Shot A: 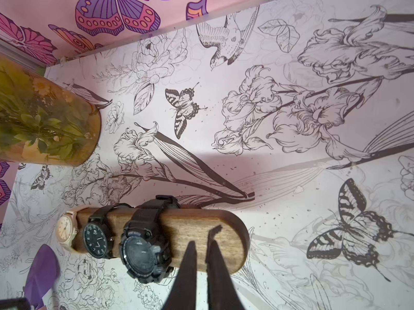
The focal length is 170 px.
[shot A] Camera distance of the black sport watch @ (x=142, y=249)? Roughly 0.161m.
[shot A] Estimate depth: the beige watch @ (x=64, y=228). That's 0.215m.
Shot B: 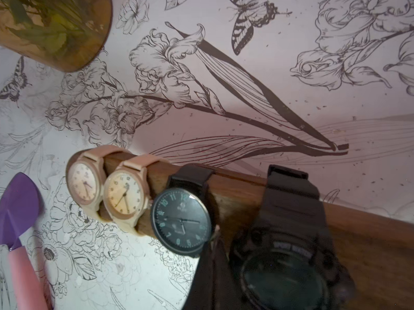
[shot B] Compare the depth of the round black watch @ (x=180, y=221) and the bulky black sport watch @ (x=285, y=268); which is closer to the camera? The bulky black sport watch.
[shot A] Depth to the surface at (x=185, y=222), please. 0.162m or so.
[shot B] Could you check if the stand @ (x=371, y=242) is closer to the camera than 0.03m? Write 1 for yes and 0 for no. 0
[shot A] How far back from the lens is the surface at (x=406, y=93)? I'd say 0.190m.
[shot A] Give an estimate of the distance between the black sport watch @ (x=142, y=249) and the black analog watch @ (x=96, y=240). roughly 0.075m
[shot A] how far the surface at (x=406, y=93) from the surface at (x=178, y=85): Somewhere around 0.291m.
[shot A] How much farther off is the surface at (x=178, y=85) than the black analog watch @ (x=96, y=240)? Around 0.112m deeper.
